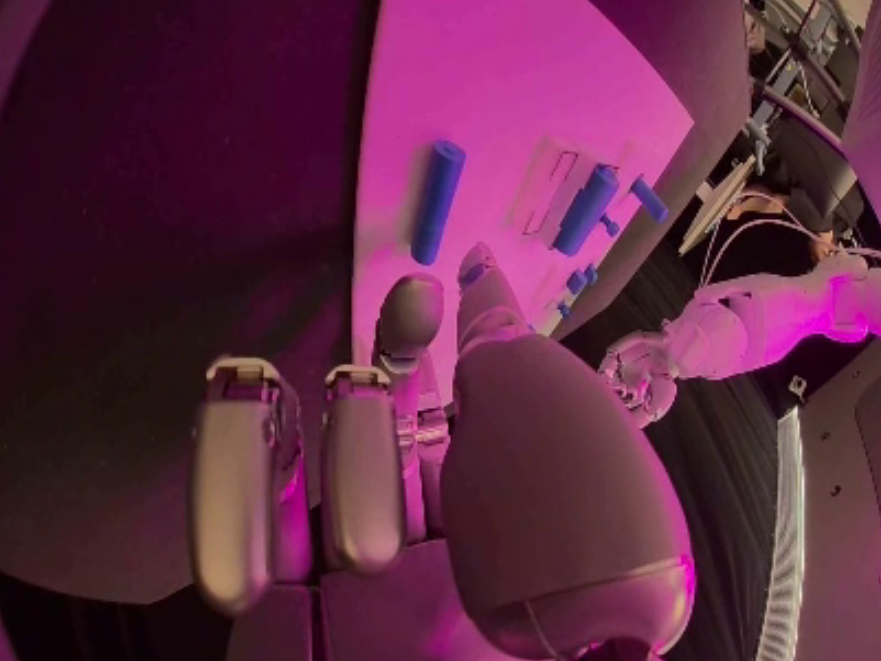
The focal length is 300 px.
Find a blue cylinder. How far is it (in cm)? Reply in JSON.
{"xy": [447, 161], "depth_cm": 10.7}
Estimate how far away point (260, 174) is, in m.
0.078
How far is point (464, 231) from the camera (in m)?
0.170
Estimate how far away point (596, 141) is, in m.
0.179
